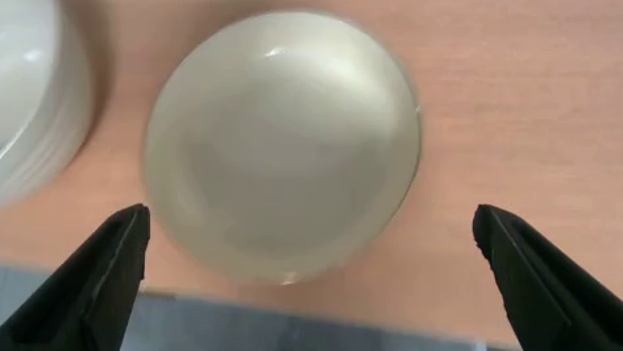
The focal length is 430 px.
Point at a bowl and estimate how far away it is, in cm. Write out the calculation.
Position in the image: (282, 139)
Edges: (198, 257), (366, 33)
Span in pixels = sqrt((366 - 198)^2 + (257 - 33)^2) = 280 px
Real span: about 15.3 cm
Depth = focal length * real span / span in pixels = 430 * 15.3 / 280 = 23.5 cm
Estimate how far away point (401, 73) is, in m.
0.230
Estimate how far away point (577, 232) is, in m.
0.213
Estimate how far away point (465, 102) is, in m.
0.240
